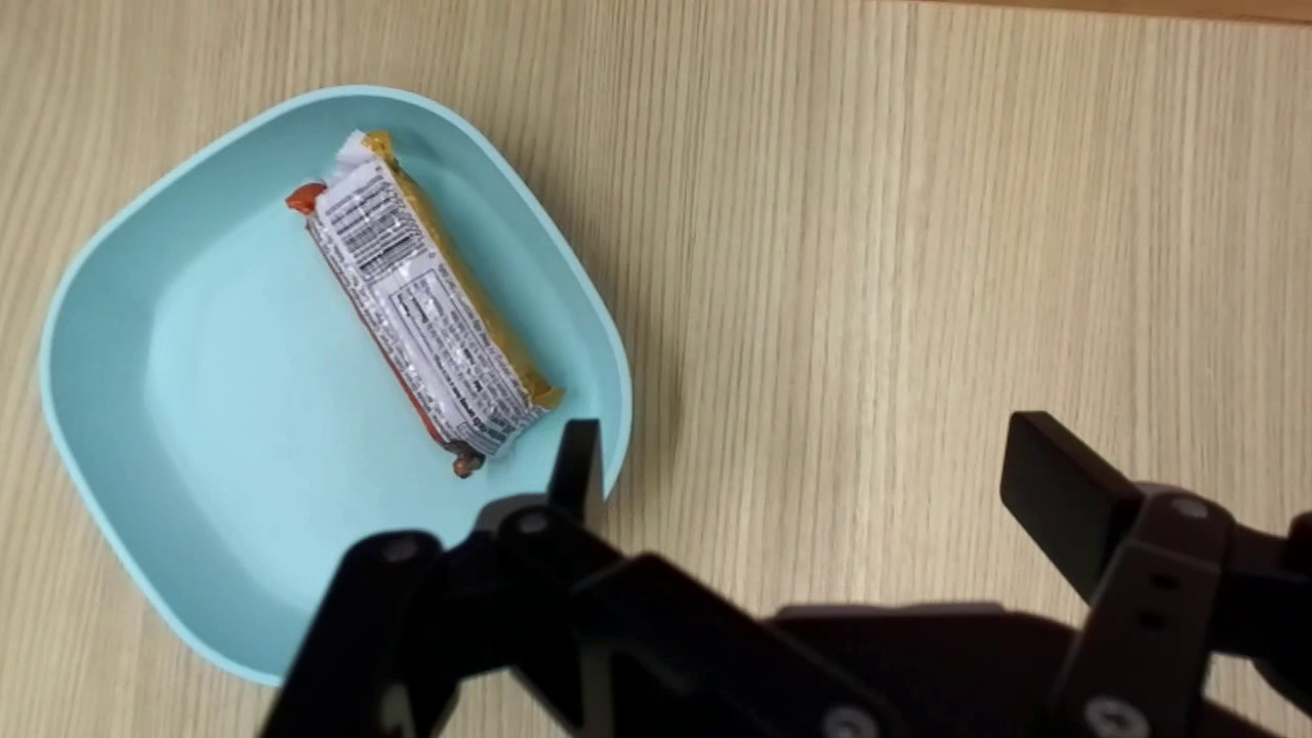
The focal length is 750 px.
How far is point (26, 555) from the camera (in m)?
0.288
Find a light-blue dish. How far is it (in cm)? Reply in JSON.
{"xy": [255, 401], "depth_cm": 28.6}
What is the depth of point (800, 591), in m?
0.276
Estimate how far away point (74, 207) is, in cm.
29.4
